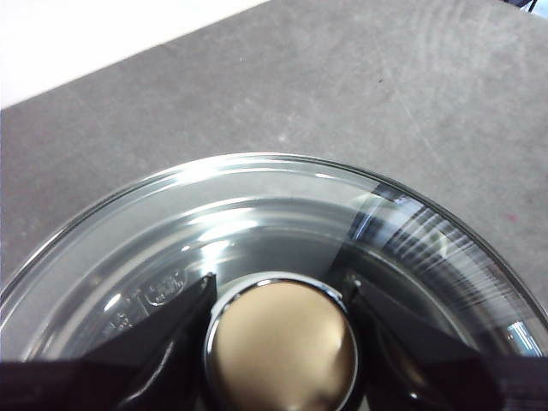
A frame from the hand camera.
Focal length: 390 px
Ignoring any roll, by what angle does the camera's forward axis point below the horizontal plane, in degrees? 52
